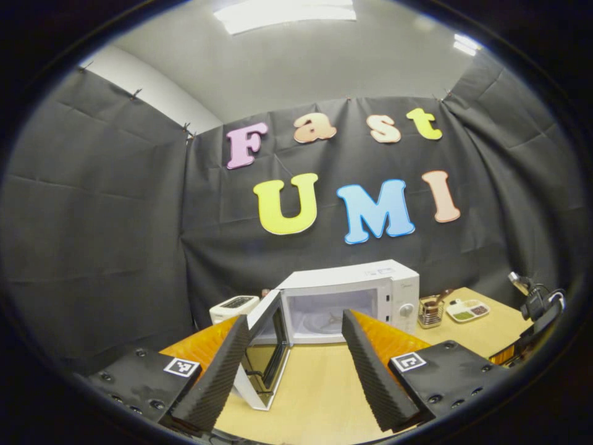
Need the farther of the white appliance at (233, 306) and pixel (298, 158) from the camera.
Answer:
pixel (298, 158)
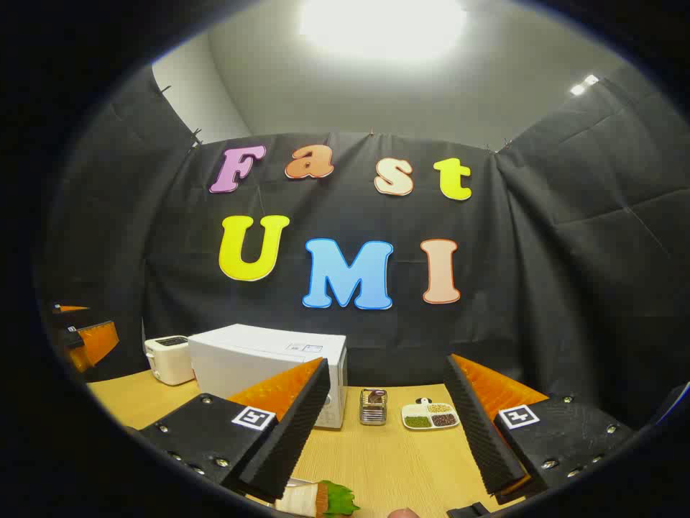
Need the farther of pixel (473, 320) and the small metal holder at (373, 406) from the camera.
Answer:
pixel (473, 320)
